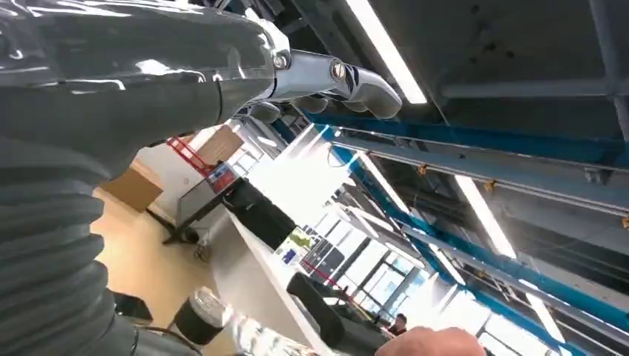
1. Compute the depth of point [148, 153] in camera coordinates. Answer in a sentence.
The camera is 1363 millimeters from point [148, 153].
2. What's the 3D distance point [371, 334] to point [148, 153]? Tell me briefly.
About 1248 millimeters apart.
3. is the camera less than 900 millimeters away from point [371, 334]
Yes
